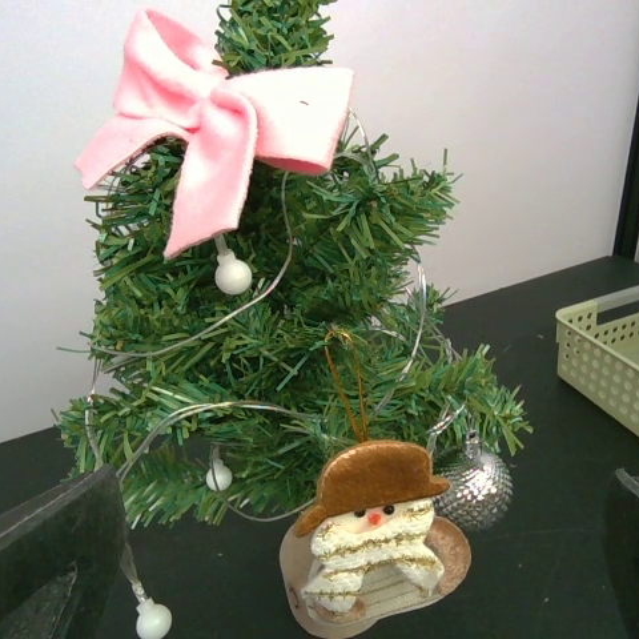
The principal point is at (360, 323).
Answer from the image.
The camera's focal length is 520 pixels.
Q1. vector from the fingertips to the pink felt bow, camera axes (x right, y down, z forward), in centimetres?
A1. (-2.8, -10.4, 8.4)

Q2. Assuming the axes x right, y down, z forward, what is the location of the silver glitter ornament in centimetres relative to the camera?
A2. (6.0, 9.3, 27.0)

